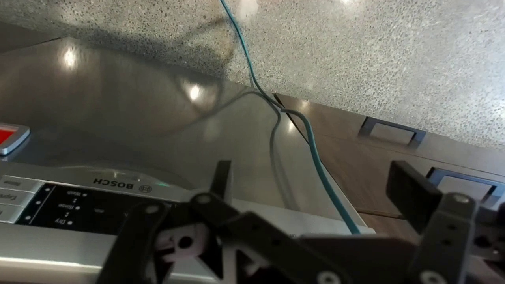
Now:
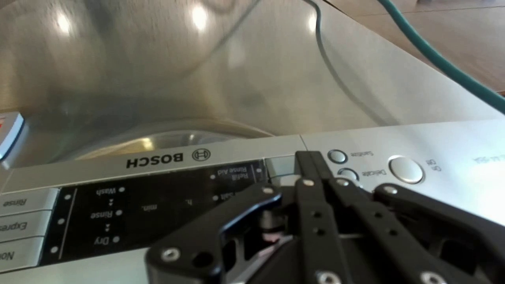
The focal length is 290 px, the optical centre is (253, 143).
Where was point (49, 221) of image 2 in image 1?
[30, 200]
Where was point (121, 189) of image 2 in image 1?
[84, 194]
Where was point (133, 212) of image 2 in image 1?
[86, 210]
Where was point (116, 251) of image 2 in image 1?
[68, 229]
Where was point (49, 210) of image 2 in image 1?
[32, 194]
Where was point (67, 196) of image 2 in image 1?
[47, 189]
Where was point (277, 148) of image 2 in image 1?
hidden
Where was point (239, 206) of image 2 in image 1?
on the gripper
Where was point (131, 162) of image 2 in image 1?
[97, 180]
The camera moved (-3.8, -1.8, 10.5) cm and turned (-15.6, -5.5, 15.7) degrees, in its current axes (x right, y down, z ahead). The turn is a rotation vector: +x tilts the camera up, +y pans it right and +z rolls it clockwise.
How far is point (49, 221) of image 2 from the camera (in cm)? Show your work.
Same point in image 1: (30, 200)
Lens distortion: small
With the camera's turn undone = (30, 200) rotated by (15.6, 5.5, -15.7) degrees = (89, 169)
Shift in y = 169 − 221 = -52 px
Pixels from centre = 169 − 143 = 26 px
Depth = (focal length × move down − pixels from centre × move ahead) ÷ shift = (290 × (-1.8) − 26 × 10.5) ÷ (-52) = (-522 − 273) ÷ (-52) = -795 ÷ (-52) = 15.3 cm
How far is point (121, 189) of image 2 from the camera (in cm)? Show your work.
Same point in image 1: (84, 194)
Lens distortion: small
With the camera's turn undone = (84, 194) rotated by (15.6, 5.5, -15.7) degrees = (131, 152)
Shift in y = 152 − 189 = -37 px
Pixels from centre = 152 − 143 = 9 px
Depth = (focal length × move down − pixels from centre × move ahead) ÷ shift = (290 × (-1.8) − 9 × 10.5) ÷ (-37) = (-522 − 94.5) ÷ (-37) = -616.5 ÷ (-37) = 16.7 cm
